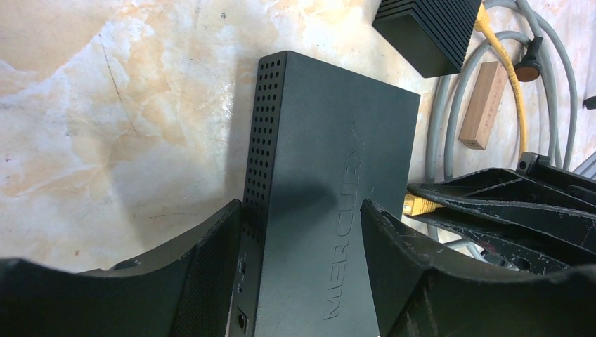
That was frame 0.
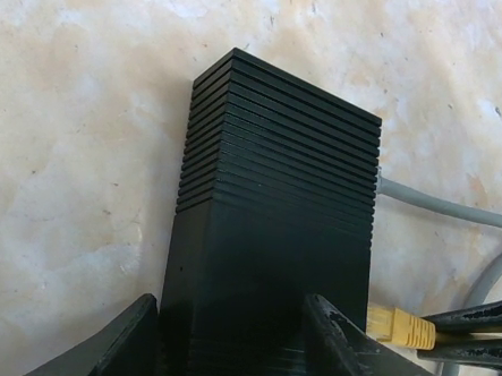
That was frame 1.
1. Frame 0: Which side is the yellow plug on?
right
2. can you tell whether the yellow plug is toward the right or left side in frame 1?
right
